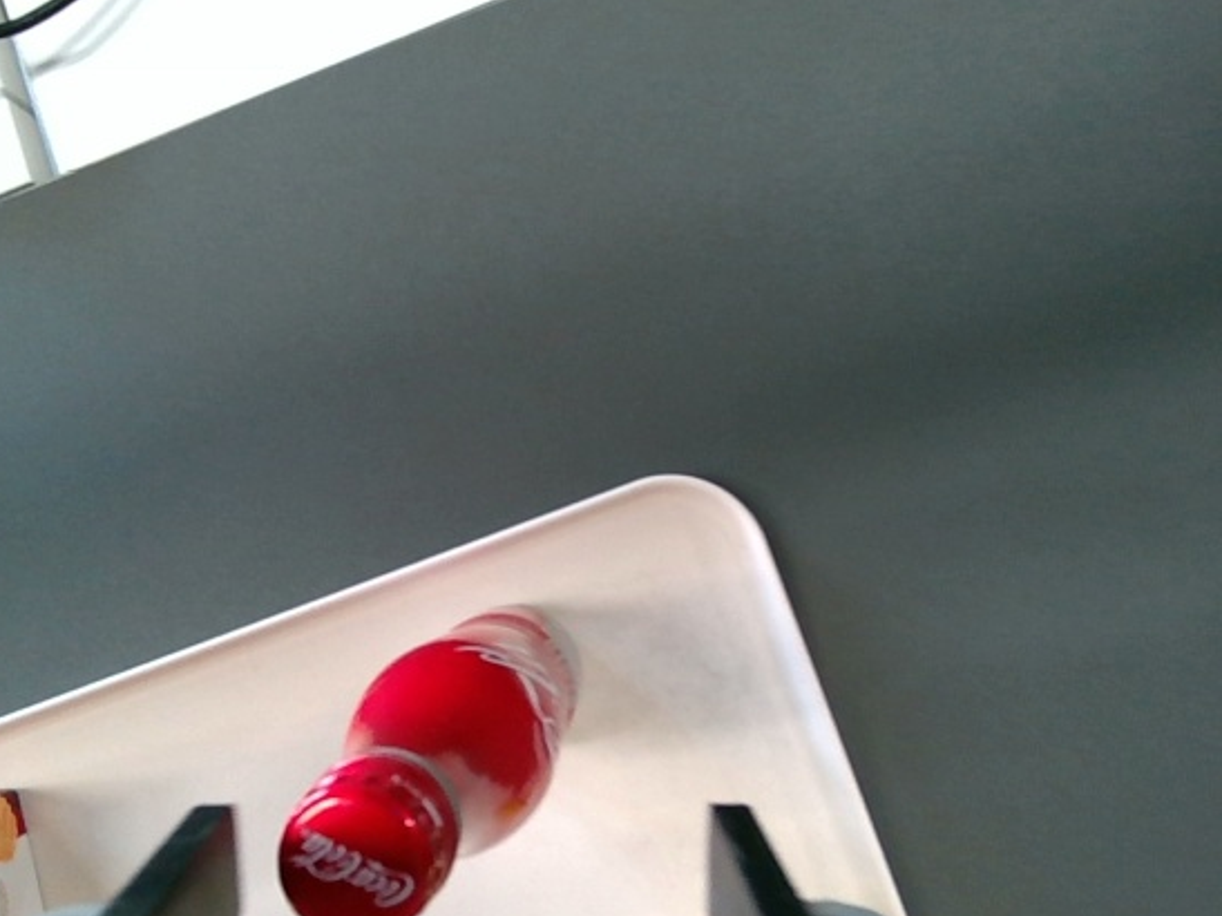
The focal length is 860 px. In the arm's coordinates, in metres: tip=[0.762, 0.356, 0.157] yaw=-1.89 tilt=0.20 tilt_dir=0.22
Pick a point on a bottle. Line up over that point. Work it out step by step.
Bottle: pixel (443, 765)
Going straight down, the gripper lands at: (463, 826)
Offset right in the picture ≈ -0.006 m
Offset up in the picture ≈ 0.009 m
Picture right, in the arm's axes = (cos(yaw), sin(yaw)) = (cos(-1.89), sin(-1.89)) = (-0.314, -0.949)
Picture up, in the arm's axes = (-sin(yaw), cos(yaw)) = (0.949, -0.314)
Move = offset right × picture right + offset up × picture up = -0.006 × (-0.314, -0.949) + 0.009 × (0.949, -0.314) = (0.010, 0.003) m
Target = tip + move = (0.762, 0.356) + (0.010, 0.003) = (0.772, 0.359) m
Length of the move = √(0.010² + 0.003²) = 0.010 m
Already lined up (within 0.02 m)? 0.010 < 0.02, so yes
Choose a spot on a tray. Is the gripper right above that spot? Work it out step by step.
Tray: pixel (686, 666)
Going straight down, the gripper lands at: (463, 826)
Offset right in the picture ≈ 0.053 m
Offset up in the picture ≈ 0.009 m
Picture right, in the arm's axes = (cos(yaw), sin(yaw)) = (cos(-1.89), sin(-1.89)) = (-0.314, -0.949)
Picture up, in the arm's axes = (-sin(yaw), cos(yaw)) = (0.949, -0.314)
Move = offset right × picture right + offset up × picture up = 0.053 × (-0.314, -0.949) + 0.009 × (0.949, -0.314) = (-0.008, -0.053) m
Target = tip + move = (0.762, 0.356) + (-0.008, -0.053) = (0.754, 0.303) m
Length of the move = √((-0.008)² + (-0.053)²) = 0.054 m
Lined up (within 0.02 m)? 0.054 ≥ 0.02, so no
